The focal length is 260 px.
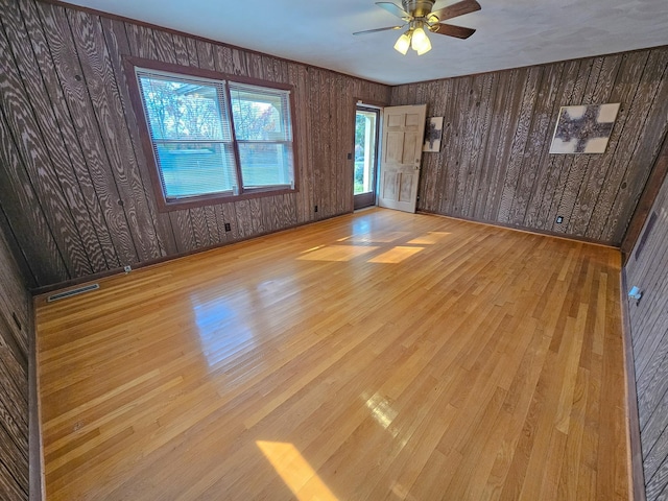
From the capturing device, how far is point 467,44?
3.01m

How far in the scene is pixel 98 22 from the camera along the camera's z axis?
7.93 ft

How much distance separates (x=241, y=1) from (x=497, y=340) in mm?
3433

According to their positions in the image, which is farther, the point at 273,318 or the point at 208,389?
the point at 273,318

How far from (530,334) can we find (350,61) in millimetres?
3965

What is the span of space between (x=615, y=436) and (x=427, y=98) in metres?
5.32

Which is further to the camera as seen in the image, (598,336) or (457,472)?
(598,336)

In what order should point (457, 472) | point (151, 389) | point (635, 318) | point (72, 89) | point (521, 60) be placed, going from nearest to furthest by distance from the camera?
point (457, 472) < point (151, 389) < point (635, 318) < point (72, 89) < point (521, 60)

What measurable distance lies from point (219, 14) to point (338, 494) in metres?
3.63

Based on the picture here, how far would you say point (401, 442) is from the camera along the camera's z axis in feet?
4.38

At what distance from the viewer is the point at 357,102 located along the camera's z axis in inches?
193

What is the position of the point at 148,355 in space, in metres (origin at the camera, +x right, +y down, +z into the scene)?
(-1.31, 0.74, 1.86)

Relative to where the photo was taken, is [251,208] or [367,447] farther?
[251,208]

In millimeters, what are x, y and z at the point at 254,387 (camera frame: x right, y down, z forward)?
(-494, 850, 1628)

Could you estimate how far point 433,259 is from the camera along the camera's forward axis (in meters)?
3.40

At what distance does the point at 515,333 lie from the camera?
2.09 metres

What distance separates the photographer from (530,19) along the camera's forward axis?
7.81ft

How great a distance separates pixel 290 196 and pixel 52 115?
8.91 ft

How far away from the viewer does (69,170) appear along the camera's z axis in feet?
8.27

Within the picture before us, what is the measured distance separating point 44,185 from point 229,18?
7.62 feet

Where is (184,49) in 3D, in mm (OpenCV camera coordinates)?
(-1651, -2215, 2898)

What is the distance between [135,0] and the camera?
2.19 metres

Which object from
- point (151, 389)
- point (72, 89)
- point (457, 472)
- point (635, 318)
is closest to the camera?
point (457, 472)
